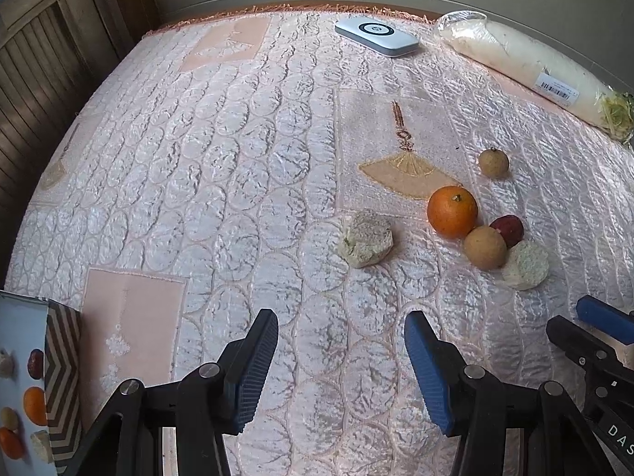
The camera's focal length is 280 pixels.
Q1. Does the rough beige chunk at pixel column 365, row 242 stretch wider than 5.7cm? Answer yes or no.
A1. No

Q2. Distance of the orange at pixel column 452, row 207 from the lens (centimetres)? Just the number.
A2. 15.6

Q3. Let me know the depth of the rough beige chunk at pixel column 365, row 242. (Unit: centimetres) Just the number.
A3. 15.6

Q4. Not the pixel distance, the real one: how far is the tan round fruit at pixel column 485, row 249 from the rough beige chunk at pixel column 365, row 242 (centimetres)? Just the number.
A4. 7.3

